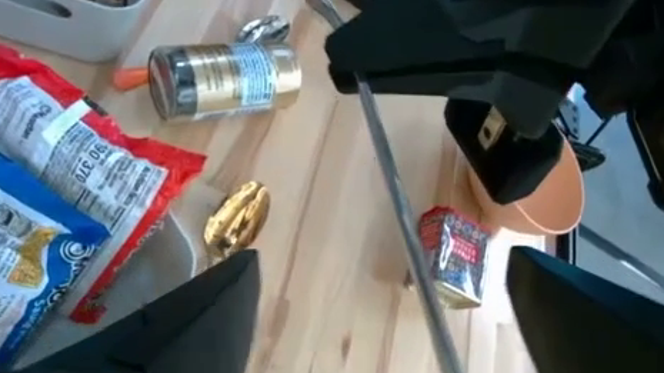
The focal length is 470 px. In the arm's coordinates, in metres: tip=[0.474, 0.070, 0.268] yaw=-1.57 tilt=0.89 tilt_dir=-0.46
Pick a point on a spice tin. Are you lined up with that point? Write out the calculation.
Spice tin: pixel (224, 76)
Where the gripper would land if lowered vertically: (177, 356)
Offset right in the picture ≈ -0.005 m (measured in the arm's xy plane; from this camera angle, the point appears right of the landing spot)
Offset up in the picture ≈ 0.197 m
Picture right, in the arm's axes = (cos(yaw), sin(yaw)) = (cos(-1.57), sin(-1.57)) = (0.001, -1.000)
Picture up, in the arm's axes = (-sin(yaw), cos(yaw)) = (1.000, 0.001)
Move = offset right · picture right + offset up · picture up = -0.005 · (0.001, -1.000) + 0.197 · (1.000, 0.001) = (0.197, 0.005) m
Target = tip + move = (0.474, 0.070) + (0.197, 0.005) = (0.671, 0.075) m
Distance to move = √(0.197² + 0.005²) = 0.197 m
Lined up (within 0.02 m)? 0.197 ≥ 0.02, so no
